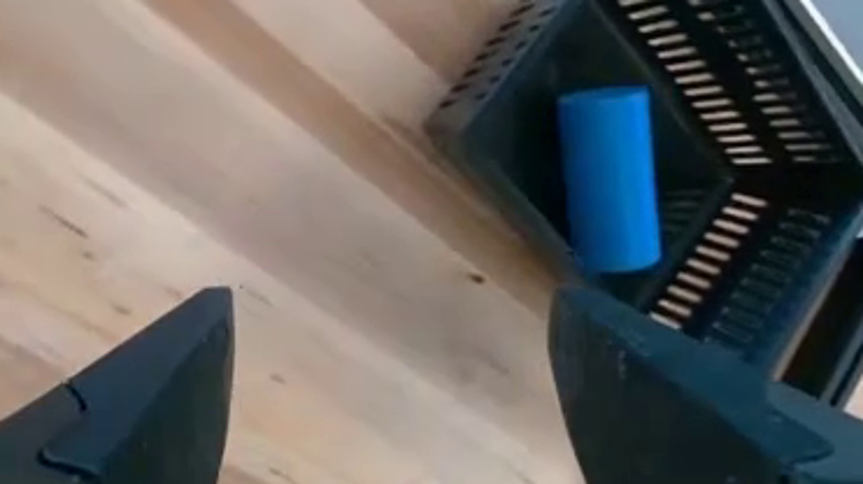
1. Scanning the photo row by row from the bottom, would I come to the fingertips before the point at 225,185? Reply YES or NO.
YES.
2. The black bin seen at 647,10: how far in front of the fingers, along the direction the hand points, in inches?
7.0 inches from the fingertips.
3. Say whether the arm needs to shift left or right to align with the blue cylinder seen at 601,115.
From what I can see, right.
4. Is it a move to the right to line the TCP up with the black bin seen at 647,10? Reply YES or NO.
YES
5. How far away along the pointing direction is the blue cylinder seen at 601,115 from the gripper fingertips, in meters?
Something like 0.158 meters.
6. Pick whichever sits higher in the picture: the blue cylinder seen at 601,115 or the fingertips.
In the picture, the blue cylinder seen at 601,115 appears higher than the fingertips.
